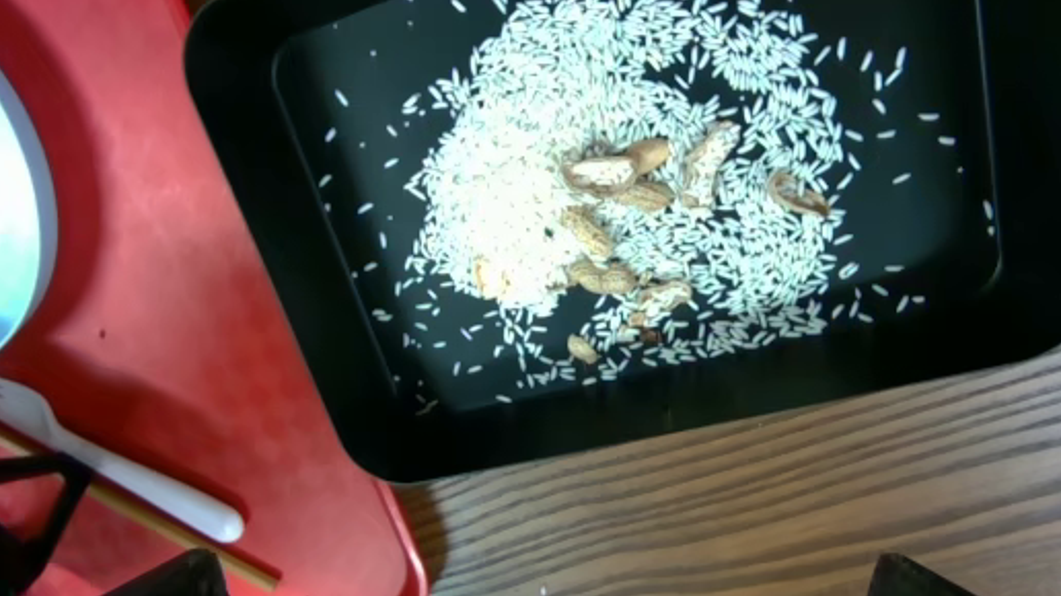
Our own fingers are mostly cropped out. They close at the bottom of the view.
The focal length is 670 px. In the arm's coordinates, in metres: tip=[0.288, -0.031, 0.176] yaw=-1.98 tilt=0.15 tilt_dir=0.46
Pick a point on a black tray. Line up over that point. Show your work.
Black tray: at (996, 25)
Where the gripper would land: (600, 283)
Gap right in the picture ≈ 0.126 m
Gap up in the picture ≈ 0.091 m
Picture right, in the arm's axes = (cos(yaw), sin(yaw)) = (cos(-1.98), sin(-1.98)) = (-0.398, -0.917)
Picture up, in the arm's axes = (-sin(yaw), cos(yaw)) = (0.917, -0.398)
Move = gap right × picture right + gap up × picture up = 0.126 × (-0.398, -0.917) + 0.091 × (0.917, -0.398) = (0.033, -0.152) m
Goal = tip + move = (0.288, -0.031) + (0.033, -0.152) = (0.321, -0.183) m
Distance to move = √(0.033² + (-0.152)²) = 0.156 m
Lined up before moving (within 0.02 m)? 0.156 ≥ 0.02, so no
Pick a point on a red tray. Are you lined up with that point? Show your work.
Red tray: at (155, 350)
Where the gripper would land: (600, 283)
Gap right in the picture ≈ -0.205 m
Gap up in the picture ≈ -0.040 m
Picture right, in the arm's axes = (cos(yaw), sin(yaw)) = (cos(-1.98), sin(-1.98)) = (-0.398, -0.917)
Picture up, in the arm's axes = (-sin(yaw), cos(yaw)) = (0.917, -0.398)
Move = gap right × picture right + gap up × picture up = -0.205 × (-0.398, -0.917) + (-0.040) × (0.917, -0.398) = (0.045, 0.204) m
Goal = tip + move = (0.288, -0.031) + (0.045, 0.204) = (0.333, 0.173) m
Distance to move = √(0.045² + 0.204²) = 0.209 m
Lined up (within 0.02 m)? 0.209 ≥ 0.02, so no
